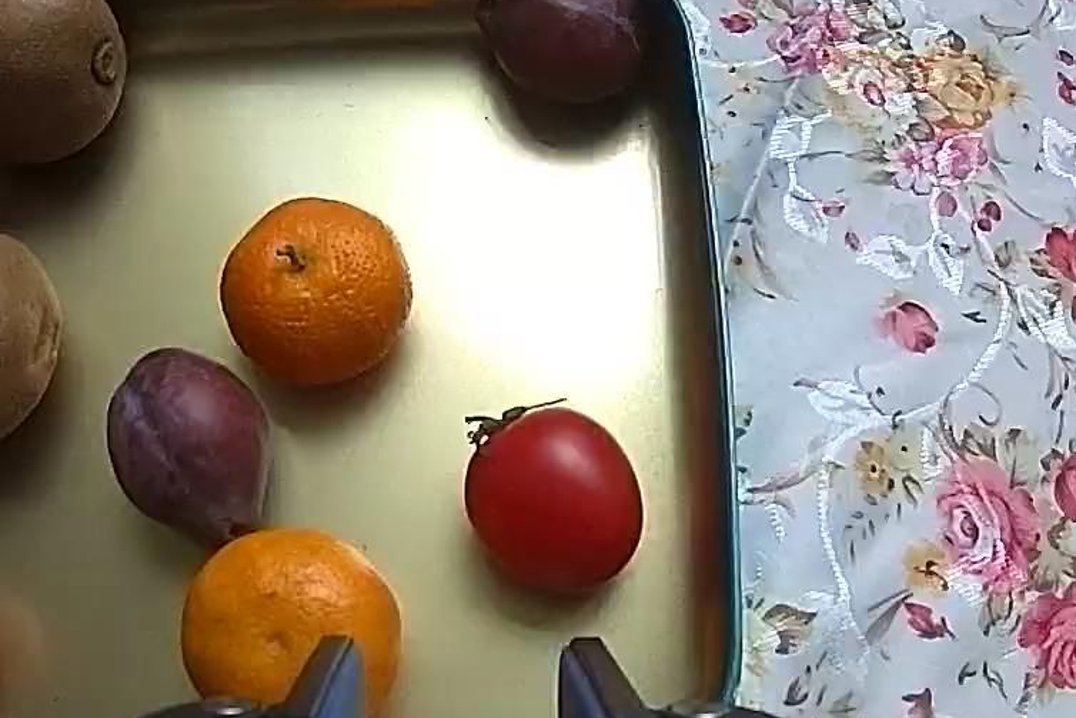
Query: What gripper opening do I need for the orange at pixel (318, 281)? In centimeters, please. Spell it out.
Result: four centimetres
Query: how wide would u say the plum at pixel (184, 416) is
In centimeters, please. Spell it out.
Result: four centimetres
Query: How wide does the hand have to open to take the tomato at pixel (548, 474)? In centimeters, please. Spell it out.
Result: four centimetres
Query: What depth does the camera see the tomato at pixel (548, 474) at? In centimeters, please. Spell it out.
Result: twenty-one centimetres
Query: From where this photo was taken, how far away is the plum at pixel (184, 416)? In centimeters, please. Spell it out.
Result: twenty-one centimetres
